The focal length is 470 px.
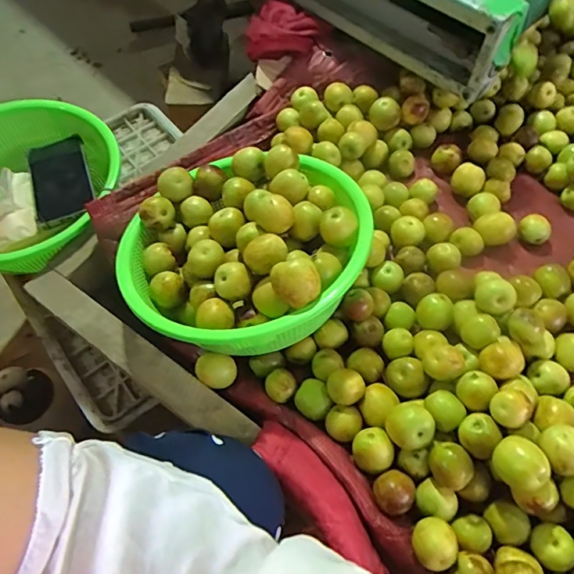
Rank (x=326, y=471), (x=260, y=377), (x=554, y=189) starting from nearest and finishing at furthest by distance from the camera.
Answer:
(x=326, y=471)
(x=260, y=377)
(x=554, y=189)

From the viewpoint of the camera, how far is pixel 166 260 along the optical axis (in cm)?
53.0

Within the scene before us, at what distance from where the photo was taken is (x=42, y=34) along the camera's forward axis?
1.427m

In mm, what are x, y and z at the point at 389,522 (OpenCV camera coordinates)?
(92, 213, 429)

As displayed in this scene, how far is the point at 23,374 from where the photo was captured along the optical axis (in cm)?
70.2

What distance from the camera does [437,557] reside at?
0.393m

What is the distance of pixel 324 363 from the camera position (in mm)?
498

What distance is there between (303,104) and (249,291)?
0.333 metres

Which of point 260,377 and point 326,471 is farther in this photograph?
point 260,377

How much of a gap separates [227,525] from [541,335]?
36.7cm

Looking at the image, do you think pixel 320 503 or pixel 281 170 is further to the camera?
pixel 281 170

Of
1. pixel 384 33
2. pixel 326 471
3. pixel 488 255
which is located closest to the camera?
pixel 326 471

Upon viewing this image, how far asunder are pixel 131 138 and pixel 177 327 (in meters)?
0.453

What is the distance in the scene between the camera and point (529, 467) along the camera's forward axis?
1.294ft

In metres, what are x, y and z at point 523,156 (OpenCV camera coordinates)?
(0.322, -0.178, 0.646)

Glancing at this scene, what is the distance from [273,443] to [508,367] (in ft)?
0.767

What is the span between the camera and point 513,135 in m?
0.671

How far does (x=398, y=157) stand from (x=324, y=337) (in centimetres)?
28.9

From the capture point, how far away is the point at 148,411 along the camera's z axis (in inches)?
22.36

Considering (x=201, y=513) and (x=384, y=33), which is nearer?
(x=201, y=513)

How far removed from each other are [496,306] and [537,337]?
5.1 cm

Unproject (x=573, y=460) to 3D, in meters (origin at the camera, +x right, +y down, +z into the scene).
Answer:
(0.239, 0.145, 0.396)

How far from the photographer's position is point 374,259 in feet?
1.804
